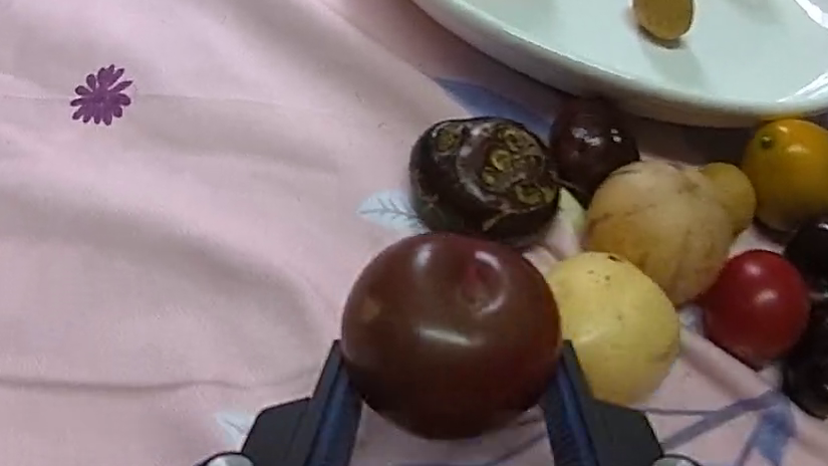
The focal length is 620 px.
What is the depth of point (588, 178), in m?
0.178
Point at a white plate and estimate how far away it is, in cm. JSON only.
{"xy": [776, 42], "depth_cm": 26.4}
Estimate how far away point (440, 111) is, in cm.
20.0
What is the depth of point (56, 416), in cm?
12.4
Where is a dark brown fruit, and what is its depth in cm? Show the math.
Position in the image: (452, 323)
Edges: (343, 311), (555, 364)
Span in pixels = √((555 - 343)² + (364 - 311)²) = 219 px
Real span ≈ 3.8 cm
Depth = focal length × real span / span in pixels = 620 × 3.8 / 219 = 10.8 cm
